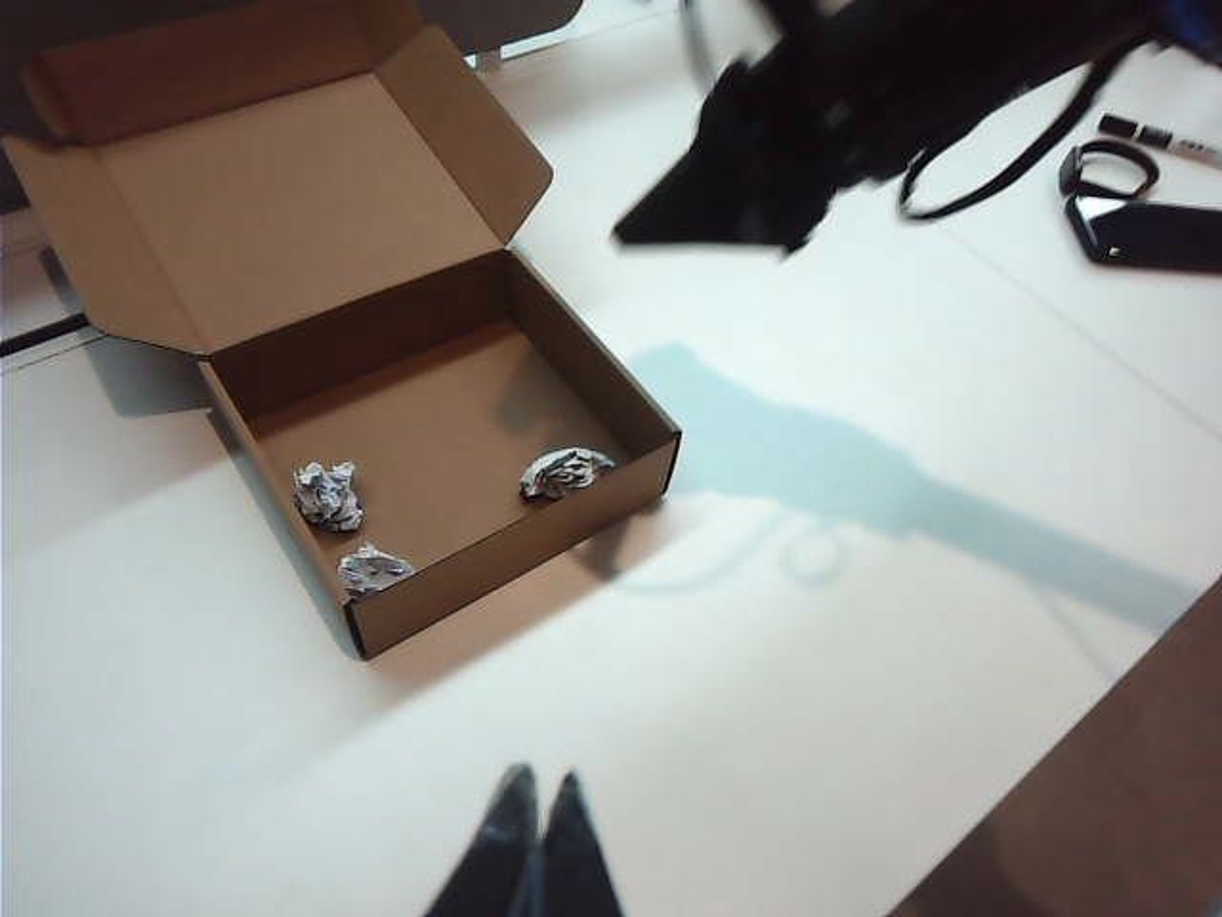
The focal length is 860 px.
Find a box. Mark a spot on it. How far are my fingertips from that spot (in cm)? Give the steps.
Where the fingertips would meet: pixel (542, 808), depth: about 9.5 cm
Box: pixel (281, 190), depth: about 56.3 cm
Ahead = object depth - fingertip depth = 56.3 - 9.5 = 46.8 cm
Right of the fingertips: about -21.4 cm
Down from the fingertips: about -21.3 cm
Total distance = sqrt(ahead^2 + right^2 + down^2) = sqrt(46.8^2 + (-21.4)^2 + (-21.3)^2) = 55.7 cm
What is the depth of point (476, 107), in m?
0.59
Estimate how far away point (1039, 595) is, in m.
0.53
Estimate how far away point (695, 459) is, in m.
0.56
